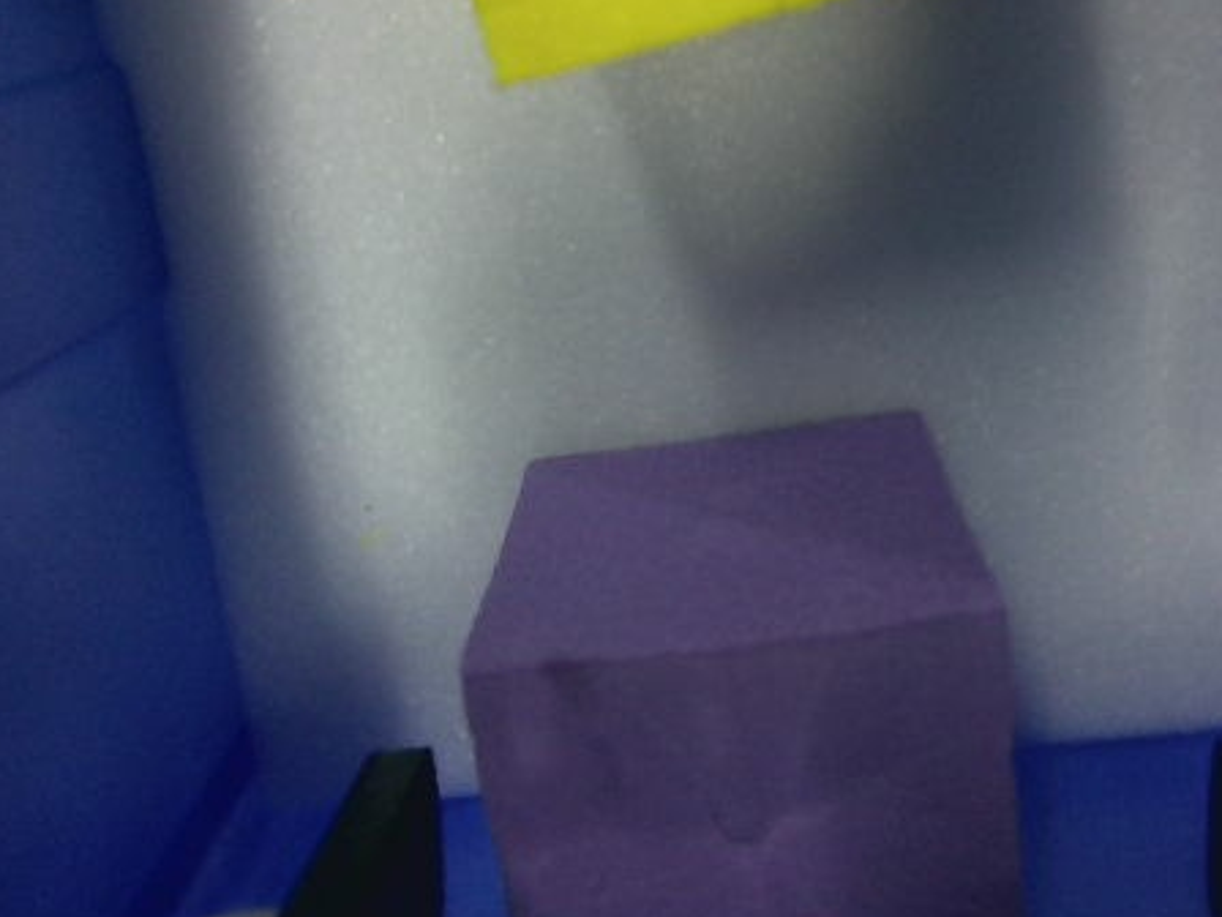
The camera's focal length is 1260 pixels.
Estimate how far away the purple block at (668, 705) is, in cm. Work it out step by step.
True span ~ 5.9 cm
Edge pixels: (468, 714), (1016, 690)
Apparent span = sqrt((1016 - 468)**2 + (714 - 690)**2) = 549 px
Distance = focal length * true span / apparent span = 1260 * 5.9 / 549 = 13.5 cm
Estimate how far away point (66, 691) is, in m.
0.156
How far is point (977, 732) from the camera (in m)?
0.136
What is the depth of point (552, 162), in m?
0.178
